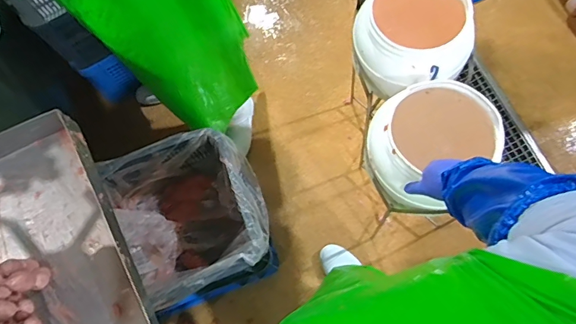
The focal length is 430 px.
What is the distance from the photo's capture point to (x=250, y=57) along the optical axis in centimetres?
162.4

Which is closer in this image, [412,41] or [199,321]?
[412,41]

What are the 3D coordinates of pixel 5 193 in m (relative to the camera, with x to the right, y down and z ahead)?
(-0.569, 0.063, 0.873)

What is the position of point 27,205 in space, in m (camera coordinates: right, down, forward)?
(-0.520, 0.087, 0.863)

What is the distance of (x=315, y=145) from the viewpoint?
153.8 cm

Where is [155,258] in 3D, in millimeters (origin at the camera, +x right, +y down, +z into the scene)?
(-364, 264, 1196)

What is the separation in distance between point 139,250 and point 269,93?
2.378 ft

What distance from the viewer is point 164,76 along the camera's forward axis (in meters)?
1.049

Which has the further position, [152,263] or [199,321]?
[199,321]

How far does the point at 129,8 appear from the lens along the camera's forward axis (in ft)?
2.942

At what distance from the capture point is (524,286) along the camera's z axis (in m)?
0.256

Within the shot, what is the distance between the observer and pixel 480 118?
831 millimetres

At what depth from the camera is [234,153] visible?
109.0 cm

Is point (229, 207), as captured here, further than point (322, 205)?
No

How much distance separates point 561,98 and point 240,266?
49.90 inches

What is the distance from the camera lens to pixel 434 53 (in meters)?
0.872

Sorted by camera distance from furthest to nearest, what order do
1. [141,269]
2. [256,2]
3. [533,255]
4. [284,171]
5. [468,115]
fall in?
[256,2]
[284,171]
[141,269]
[468,115]
[533,255]

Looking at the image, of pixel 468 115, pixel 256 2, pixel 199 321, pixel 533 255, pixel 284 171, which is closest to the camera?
pixel 533 255

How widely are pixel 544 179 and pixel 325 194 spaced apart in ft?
3.492

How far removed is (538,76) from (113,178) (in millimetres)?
1449

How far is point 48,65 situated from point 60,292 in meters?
0.850

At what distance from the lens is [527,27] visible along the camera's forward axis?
154.4 centimetres

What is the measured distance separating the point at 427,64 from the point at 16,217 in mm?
884
